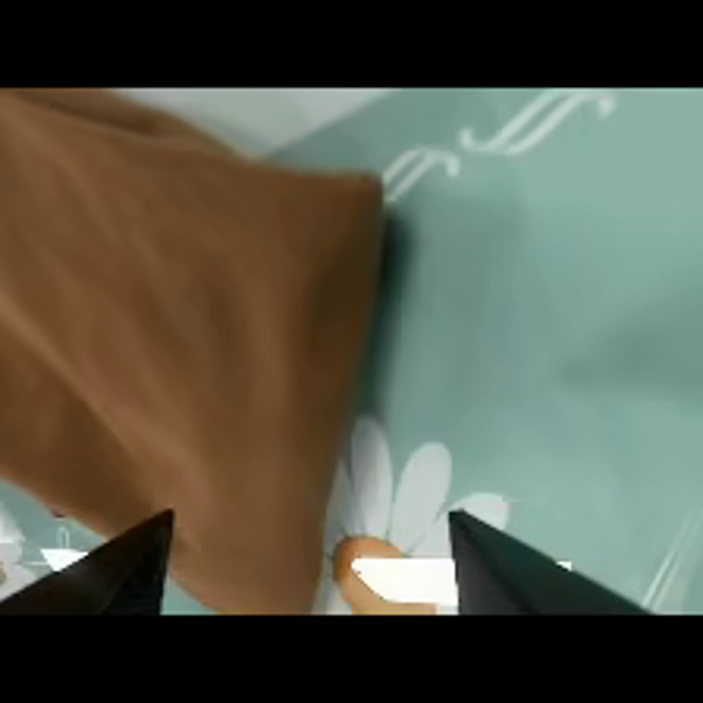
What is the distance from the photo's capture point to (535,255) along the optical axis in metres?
0.159

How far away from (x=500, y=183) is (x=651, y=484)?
0.249ft

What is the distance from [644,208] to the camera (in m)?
0.141

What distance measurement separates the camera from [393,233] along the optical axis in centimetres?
18.1

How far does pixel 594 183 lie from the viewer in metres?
0.146

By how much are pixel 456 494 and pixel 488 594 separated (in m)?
0.038

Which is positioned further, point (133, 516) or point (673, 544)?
point (133, 516)

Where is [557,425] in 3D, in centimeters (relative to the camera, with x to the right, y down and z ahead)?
(6.0, 0.8, 17.3)

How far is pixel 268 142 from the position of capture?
19.5 cm

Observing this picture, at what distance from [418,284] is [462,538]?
0.065 meters

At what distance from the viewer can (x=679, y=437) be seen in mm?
155

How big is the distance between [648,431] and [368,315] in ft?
0.243

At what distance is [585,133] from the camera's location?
143mm

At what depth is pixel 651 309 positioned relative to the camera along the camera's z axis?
5.83 inches

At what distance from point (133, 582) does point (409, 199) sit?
0.110 metres

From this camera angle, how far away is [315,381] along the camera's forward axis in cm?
20.5

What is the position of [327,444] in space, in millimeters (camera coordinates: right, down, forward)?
(7, 16, 218)

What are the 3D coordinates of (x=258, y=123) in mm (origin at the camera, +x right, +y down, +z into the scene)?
(-12, -72, 194)

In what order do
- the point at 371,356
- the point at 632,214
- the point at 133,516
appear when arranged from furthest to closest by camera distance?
the point at 133,516 > the point at 371,356 > the point at 632,214

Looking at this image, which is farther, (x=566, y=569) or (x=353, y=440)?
(x=353, y=440)

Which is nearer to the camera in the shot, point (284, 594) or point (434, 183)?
point (434, 183)

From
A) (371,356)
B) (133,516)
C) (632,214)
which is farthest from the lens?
(133,516)

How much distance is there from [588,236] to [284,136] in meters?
0.084
